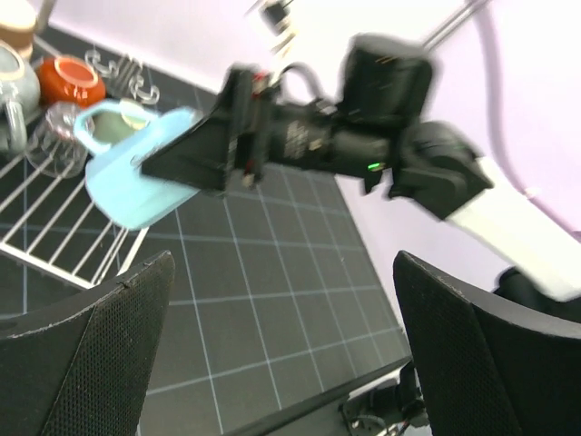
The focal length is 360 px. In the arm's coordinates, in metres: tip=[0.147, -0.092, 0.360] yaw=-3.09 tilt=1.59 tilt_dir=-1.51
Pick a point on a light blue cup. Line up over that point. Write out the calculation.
Light blue cup: at (132, 199)
Where the gripper would land: (52, 418)
Error right in the picture ~ -0.037 m, after correcting for the viewing angle (in raw pixels, the point is right of the landing spot)
Error up in the picture ~ 0.137 m
Picture right, in the arm's axes = (cos(yaw), sin(yaw)) = (cos(-3.09), sin(-3.09)) = (-0.999, -0.052)
Picture up, in the arm's axes = (-sin(yaw), cos(yaw)) = (0.052, -0.999)
Move = error right * picture right + error up * picture up = -0.037 * (-0.999, -0.052) + 0.137 * (0.052, -0.999) = (0.044, -0.135) m
Target = tip + move = (0.147, -0.092) + (0.044, -0.135) = (0.191, -0.227) m
Distance to move = sqrt(0.044**2 + (-0.135)**2) = 0.142 m
Lined up before moving (within 0.02 m)? 0.142 >= 0.02, so no
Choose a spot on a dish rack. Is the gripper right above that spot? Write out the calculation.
Dish rack: at (113, 245)
Where the gripper would land: (52, 418)
Error right in the picture ~ -0.006 m, after correcting for the viewing angle (in raw pixels, the point is right of the landing spot)
Error up in the picture ~ 0.210 m
Picture right, in the arm's axes = (cos(yaw), sin(yaw)) = (cos(-3.09), sin(-3.09)) = (-0.999, -0.052)
Picture up, in the arm's axes = (-sin(yaw), cos(yaw)) = (0.052, -0.999)
Move = error right * picture right + error up * picture up = -0.006 * (-0.999, -0.052) + 0.210 * (0.052, -0.999) = (0.017, -0.209) m
Target = tip + move = (0.147, -0.092) + (0.017, -0.209) = (0.164, -0.301) m
Distance to move = sqrt(0.017**2 + (-0.209)**2) = 0.210 m
Lined up (within 0.02 m)? 0.210 >= 0.02, so no
